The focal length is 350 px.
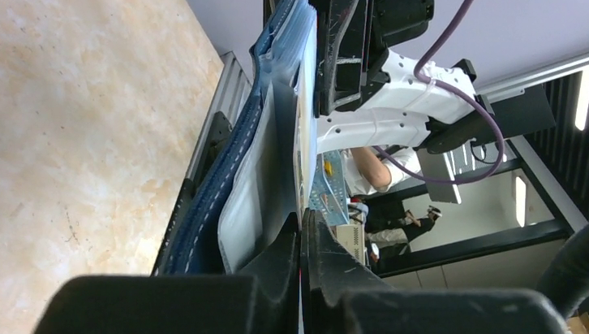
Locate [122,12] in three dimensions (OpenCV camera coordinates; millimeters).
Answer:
(-213, -191, 442)

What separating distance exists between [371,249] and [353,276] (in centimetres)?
432.4

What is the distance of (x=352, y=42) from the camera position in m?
0.220

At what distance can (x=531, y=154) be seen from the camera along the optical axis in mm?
4336

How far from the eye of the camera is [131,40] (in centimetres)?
44.4

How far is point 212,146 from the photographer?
1.761 feet

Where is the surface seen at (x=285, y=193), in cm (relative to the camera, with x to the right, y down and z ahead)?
(-0.3, 1.0, 13.2)

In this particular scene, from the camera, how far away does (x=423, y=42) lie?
72.3 centimetres

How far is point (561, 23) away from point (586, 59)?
116mm

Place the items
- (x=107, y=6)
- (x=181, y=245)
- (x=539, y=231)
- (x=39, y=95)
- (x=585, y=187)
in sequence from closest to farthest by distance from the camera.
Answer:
(x=181, y=245) → (x=39, y=95) → (x=107, y=6) → (x=585, y=187) → (x=539, y=231)

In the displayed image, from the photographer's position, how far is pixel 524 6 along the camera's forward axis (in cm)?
66.3

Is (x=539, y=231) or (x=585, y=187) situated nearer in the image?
(x=585, y=187)

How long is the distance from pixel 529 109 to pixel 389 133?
2.040 ft

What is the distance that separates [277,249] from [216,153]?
0.448 m

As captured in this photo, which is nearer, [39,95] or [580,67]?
[39,95]

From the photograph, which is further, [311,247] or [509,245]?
[509,245]

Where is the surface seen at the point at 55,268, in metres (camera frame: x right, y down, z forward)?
(-0.181, 0.077, 0.268)

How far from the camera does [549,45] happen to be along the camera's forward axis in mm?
726

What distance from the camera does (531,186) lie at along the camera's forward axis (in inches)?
166.21

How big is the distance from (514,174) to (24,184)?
5.091m

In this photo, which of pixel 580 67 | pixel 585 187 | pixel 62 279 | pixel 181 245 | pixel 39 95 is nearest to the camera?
pixel 181 245

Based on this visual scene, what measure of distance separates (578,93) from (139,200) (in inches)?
173.74

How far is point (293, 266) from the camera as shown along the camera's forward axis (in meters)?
0.087
